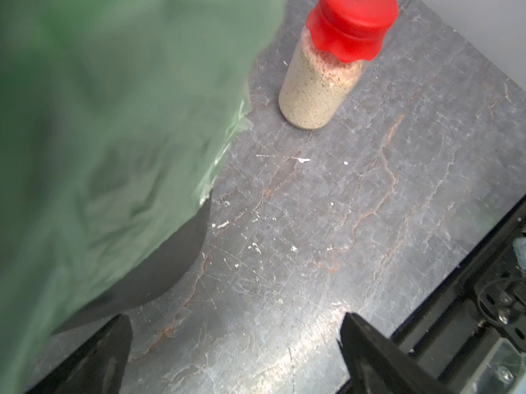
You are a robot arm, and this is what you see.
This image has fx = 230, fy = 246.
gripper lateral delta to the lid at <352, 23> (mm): right by 93
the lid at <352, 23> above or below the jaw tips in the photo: above
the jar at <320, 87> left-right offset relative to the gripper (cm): right by 8.7
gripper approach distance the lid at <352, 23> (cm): 15.5
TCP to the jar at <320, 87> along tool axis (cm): 18.8
